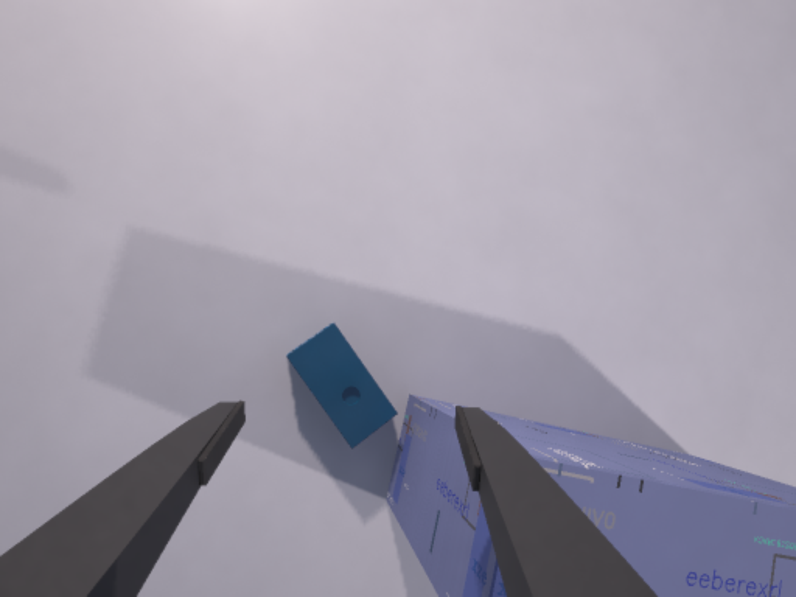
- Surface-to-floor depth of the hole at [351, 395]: 0.3 centimeters
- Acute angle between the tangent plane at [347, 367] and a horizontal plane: 0°
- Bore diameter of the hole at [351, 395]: 1.1 centimeters
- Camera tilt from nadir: 13°
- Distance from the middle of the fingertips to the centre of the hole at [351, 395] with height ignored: 1.9 centimeters
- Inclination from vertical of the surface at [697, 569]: 90°
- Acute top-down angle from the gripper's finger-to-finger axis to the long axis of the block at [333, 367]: 53°
